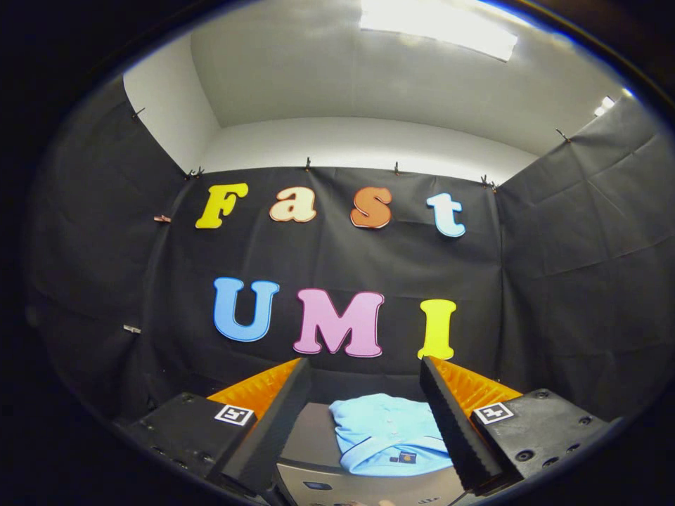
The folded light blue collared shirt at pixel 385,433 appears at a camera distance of 0.28m.
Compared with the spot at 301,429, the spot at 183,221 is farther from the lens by 0.83m.
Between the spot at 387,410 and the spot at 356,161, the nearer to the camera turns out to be the spot at 387,410.
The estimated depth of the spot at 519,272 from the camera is 0.80m.
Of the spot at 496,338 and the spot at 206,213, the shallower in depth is the spot at 496,338.
